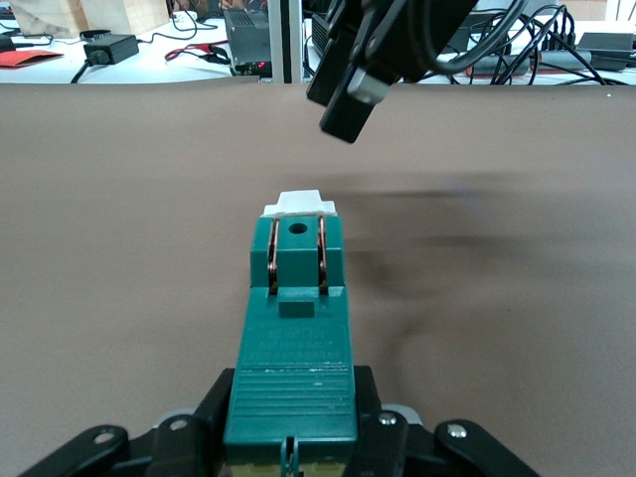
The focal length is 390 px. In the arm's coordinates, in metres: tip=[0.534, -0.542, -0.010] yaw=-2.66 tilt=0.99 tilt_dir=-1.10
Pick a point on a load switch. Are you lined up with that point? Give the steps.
Load switch: pixel (295, 328)
Spot straight below the gripper: (296, 388)
Gap right in the image ≈ 0.000 m
Gap up in the image ≈ 0.006 m
Image right, in the arm's axes = (cos(yaw), sin(yaw)) = (cos(-2.66), sin(-2.66)) = (-0.886, -0.463)
Image up, in the arm's axes = (-sin(yaw), cos(yaw)) = (0.463, -0.886)
Move = gap right × image right + gap up × image up = 0.000 × (-0.886, -0.463) + 0.006 × (0.463, -0.886) = (0.003, -0.005) m
New position = tip + move = (0.534, -0.542) + (0.003, -0.005) = (0.537, -0.547) m
Distance to move = √(0.003² + (-0.005)²) = 0.006 m
Lined up (within 0.02 m)? 0.006 < 0.02, so yes
